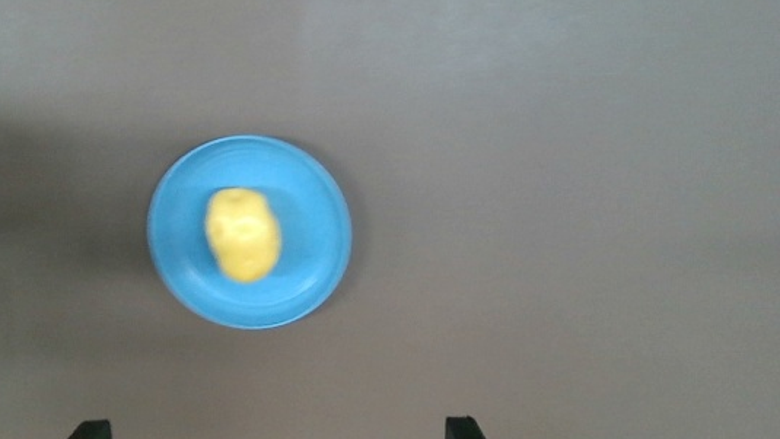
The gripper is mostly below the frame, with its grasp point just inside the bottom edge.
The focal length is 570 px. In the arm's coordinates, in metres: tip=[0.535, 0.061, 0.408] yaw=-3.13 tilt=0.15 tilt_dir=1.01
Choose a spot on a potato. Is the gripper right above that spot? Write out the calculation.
Potato: pixel (242, 235)
Where the gripper would land: (335, 183)
Error right in the image ≈ -0.083 m
Error up in the image ≈ -0.039 m
Image right, in the arm's axes = (cos(yaw), sin(yaw)) = (cos(-3.13), sin(-3.13)) = (-1.000, -0.012)
Image up, in the arm's axes = (-sin(yaw), cos(yaw)) = (0.012, -1.000)
Move = error right · image right + error up · image up = -0.083 · (-1.000, -0.012) + (-0.039) · (0.012, -1.000) = (0.083, 0.040) m
Goal = tip + move = (0.535, 0.061) + (0.083, 0.040) = (0.618, 0.101) m
Distance to move = √(0.083² + 0.040²) = 0.092 m
Lined up (within 0.02 m)? 0.092 ≥ 0.02, so no
